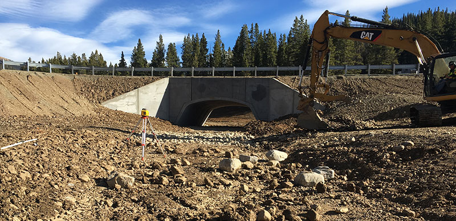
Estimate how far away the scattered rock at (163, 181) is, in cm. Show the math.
Endpoints: (157, 180), (169, 180)
Physical span ≈ 25.5 cm
Span in pixels = 169 − 157 = 12 px
Focal length ≈ 320 px
Distance = focal length × physical span ÷ span in pixels = 320 × 25.5 ÷ 12 = 680.0 cm
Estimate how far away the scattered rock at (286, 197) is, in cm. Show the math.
Endpoints: (277, 197), (294, 198)
Physical span ≈ 32.4 cm
Span in pixels = √((294 − 277)² + (198 − 197)²) = 17 px
Distance = focal length × physical span ÷ span in pixels = 320 × 32.4 ÷ 17 = 609.9 cm
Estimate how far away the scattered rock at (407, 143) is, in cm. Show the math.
Endpoints: (401, 143), (414, 144)
Physical span ≈ 32.8 cm
Span in pixels = √((414 − 401)² + (144 − 143)²) = 13 px
Distance = focal length × physical span ÷ span in pixels = 320 × 32.8 ÷ 13 = 807.4 cm
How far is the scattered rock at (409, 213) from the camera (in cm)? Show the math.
Endpoints: (402, 210), (415, 215)
Physical span ≈ 22.3 cm
Span in pixels = √((415 − 402)² + (215 − 210)²) = 14 px
Distance = focal length × physical span ÷ span in pixels = 320 × 22.3 ÷ 14 = 509.7 cm
